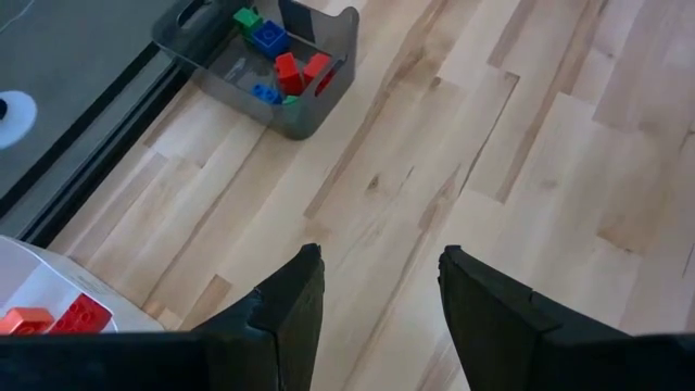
Operator: After a quarter turn clockwise of the image, which of the orange block at (25,320) or the blue block at (268,37) lies closer to the left edge?
Robot: the orange block
Operator: Sweeping the blue block at (268,37) away from the orange block at (25,320) means moving it which way in the image, right or left?
Robot: right
